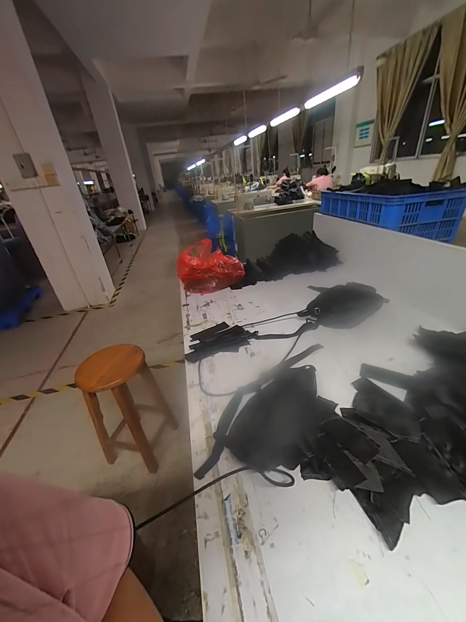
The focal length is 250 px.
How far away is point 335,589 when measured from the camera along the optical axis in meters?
0.340

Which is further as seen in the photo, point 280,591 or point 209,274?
point 209,274

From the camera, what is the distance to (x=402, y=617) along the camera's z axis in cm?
31.2

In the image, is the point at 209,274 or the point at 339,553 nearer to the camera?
the point at 339,553

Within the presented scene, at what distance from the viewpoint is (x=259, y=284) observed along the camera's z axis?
4.140 feet

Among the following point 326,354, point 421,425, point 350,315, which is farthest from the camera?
point 350,315

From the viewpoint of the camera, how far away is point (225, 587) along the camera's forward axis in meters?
0.351

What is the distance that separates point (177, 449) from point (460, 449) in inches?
49.29

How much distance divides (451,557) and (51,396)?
2244 millimetres

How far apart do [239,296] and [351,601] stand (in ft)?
3.158

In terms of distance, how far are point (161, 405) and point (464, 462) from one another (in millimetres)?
1318

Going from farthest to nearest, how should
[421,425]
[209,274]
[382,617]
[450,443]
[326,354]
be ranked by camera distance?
[209,274] > [326,354] > [421,425] > [450,443] > [382,617]

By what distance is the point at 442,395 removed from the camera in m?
0.532

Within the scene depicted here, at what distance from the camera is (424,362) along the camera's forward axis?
672 millimetres

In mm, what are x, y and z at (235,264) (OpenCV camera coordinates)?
(11, -241, 1274)

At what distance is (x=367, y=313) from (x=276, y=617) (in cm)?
76.3

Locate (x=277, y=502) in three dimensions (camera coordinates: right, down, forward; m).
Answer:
(0.078, 0.335, 0.432)

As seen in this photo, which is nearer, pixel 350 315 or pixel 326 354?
pixel 326 354

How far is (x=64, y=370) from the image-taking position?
2.166m

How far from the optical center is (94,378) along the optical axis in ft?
3.374

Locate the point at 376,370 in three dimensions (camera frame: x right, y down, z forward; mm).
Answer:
(391, 162, 671)

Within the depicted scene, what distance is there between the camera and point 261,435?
20.80 inches

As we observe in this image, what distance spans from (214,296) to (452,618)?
106.1 cm
